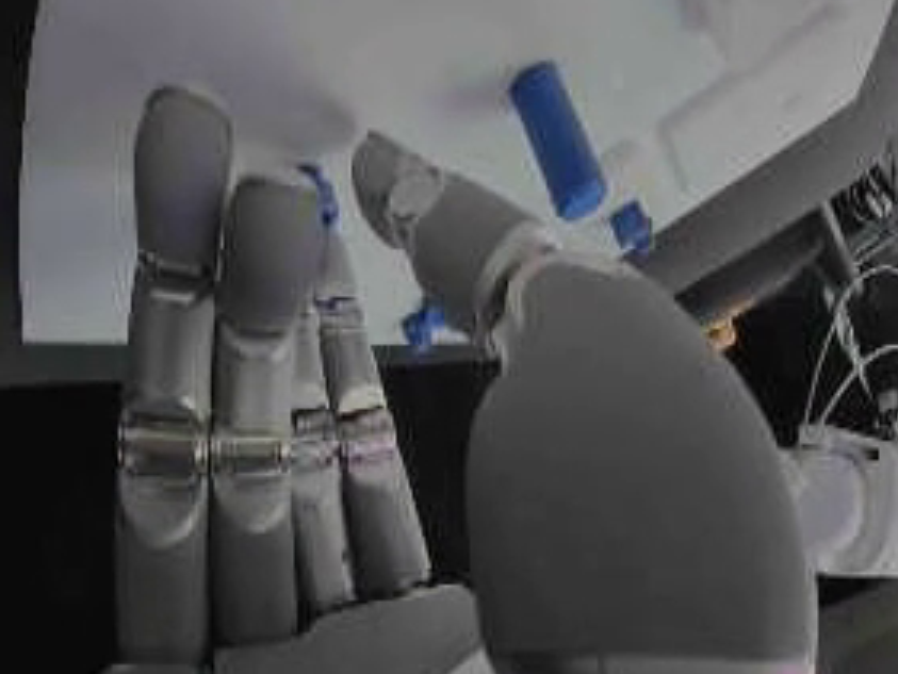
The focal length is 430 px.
the peg z-depth	11 cm
the peg real-world length	4 cm
